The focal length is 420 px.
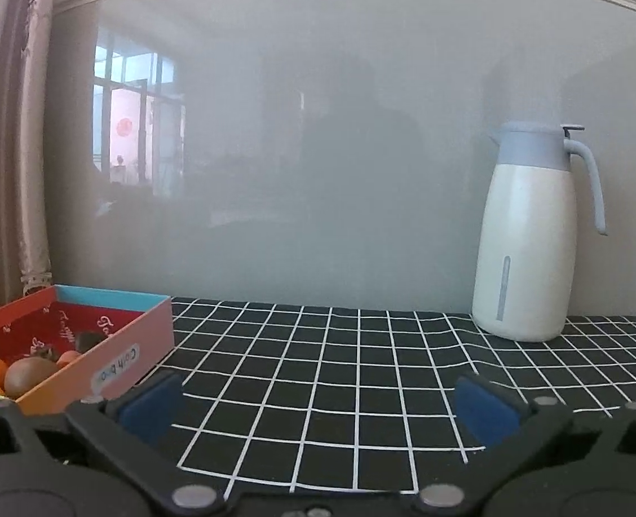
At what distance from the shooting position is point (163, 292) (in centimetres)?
64.1

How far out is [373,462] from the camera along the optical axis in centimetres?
26.0

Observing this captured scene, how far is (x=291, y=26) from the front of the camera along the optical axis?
555 mm

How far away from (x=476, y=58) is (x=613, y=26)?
0.908 ft

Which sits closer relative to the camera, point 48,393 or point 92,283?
point 48,393

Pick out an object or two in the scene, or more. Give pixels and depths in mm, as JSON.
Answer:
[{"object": "white jug", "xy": [527, 244], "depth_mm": 441}]

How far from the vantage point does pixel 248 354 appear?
425mm

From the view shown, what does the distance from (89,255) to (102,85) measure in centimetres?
29.3

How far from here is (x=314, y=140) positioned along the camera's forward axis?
1.899ft

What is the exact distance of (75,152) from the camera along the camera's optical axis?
2.054 ft

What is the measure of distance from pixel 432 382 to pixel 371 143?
1.120 ft

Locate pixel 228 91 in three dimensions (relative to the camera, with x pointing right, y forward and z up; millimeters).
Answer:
(-133, 581, 250)

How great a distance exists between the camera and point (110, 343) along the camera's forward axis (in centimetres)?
29.8

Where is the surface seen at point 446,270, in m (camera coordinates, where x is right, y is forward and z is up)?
(0.184, 0.582, -0.016)

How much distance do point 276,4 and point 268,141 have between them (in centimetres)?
21.9

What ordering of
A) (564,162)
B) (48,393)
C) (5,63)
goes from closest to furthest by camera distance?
(48,393) < (564,162) < (5,63)

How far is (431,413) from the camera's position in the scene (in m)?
0.319

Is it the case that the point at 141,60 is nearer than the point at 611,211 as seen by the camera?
No
